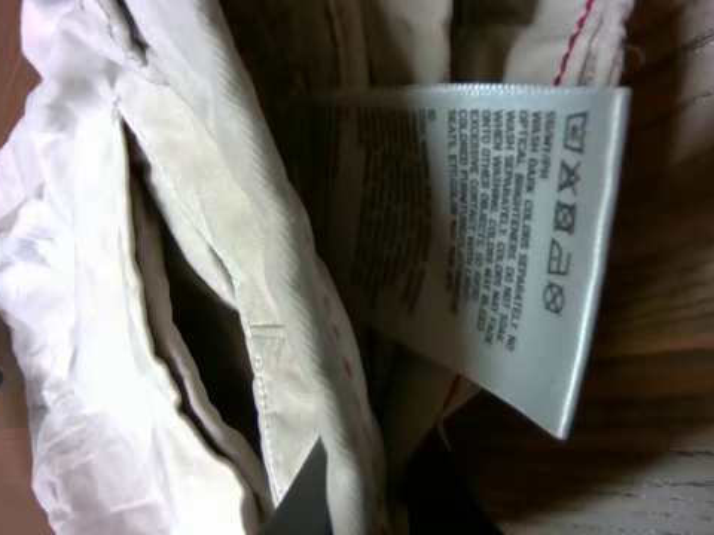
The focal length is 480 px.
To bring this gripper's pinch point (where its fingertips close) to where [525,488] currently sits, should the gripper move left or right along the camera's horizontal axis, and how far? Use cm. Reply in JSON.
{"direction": "right", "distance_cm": 5.2}

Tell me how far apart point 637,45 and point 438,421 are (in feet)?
0.312

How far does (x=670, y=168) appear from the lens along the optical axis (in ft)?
0.356

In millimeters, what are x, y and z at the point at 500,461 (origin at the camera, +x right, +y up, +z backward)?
(49, -65, -160)

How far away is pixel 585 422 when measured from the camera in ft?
0.453

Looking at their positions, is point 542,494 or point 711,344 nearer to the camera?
point 711,344

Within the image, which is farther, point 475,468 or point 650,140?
point 475,468

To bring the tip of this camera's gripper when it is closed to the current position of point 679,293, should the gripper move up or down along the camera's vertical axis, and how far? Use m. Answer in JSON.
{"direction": "up", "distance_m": 0.028}

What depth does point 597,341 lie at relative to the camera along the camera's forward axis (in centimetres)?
13.0

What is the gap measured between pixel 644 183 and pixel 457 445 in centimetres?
10.7

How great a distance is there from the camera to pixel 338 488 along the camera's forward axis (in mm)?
66

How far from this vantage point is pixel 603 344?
12.9cm

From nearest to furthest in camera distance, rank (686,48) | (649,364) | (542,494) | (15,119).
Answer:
1. (686,48)
2. (649,364)
3. (542,494)
4. (15,119)

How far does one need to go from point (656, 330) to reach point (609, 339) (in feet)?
0.040

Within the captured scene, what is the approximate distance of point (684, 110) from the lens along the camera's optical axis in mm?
104

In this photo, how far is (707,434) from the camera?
0.118 m

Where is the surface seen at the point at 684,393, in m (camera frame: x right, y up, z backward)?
(0.084, -0.032, -0.119)

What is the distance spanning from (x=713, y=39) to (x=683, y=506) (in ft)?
0.387

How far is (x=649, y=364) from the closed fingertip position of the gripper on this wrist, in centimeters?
7.8

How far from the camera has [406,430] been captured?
9.0 centimetres

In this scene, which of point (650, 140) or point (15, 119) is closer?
point (650, 140)

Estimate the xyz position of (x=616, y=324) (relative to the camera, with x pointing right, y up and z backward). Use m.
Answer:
(0.070, -0.015, -0.125)

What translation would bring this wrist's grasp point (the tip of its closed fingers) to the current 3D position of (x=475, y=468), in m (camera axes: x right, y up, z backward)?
(0.038, -0.037, -0.073)

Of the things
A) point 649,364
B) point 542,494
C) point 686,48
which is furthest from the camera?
point 542,494

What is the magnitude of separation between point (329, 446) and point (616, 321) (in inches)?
3.55

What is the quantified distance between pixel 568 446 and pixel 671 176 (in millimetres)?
84

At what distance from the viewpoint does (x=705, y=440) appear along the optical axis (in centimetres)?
11.9
